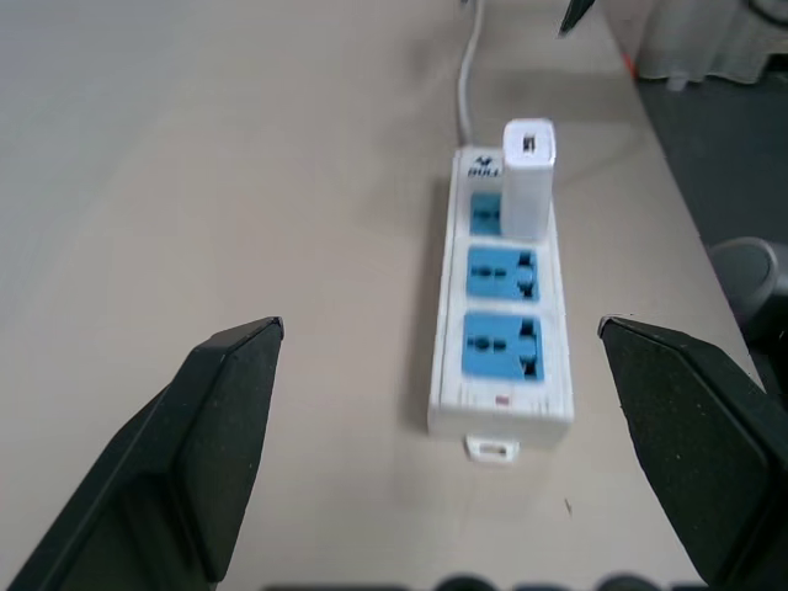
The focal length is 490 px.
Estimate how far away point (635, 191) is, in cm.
31.7
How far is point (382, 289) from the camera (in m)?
0.27
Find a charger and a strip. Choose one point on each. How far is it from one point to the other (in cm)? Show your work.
Charger: at (528, 179), depth ~ 21.4 cm
Strip: at (505, 328), depth ~ 21.2 cm
Difference across the image ~ 6.7 cm
Depth difference = 21.4 - 21.2 = 0.2 cm
Distance = sqrt(difference across the image**2 + depth difference**2) = sqrt(6.7**2 + 0.2**2) = 6.7 cm
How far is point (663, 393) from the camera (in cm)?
8.0
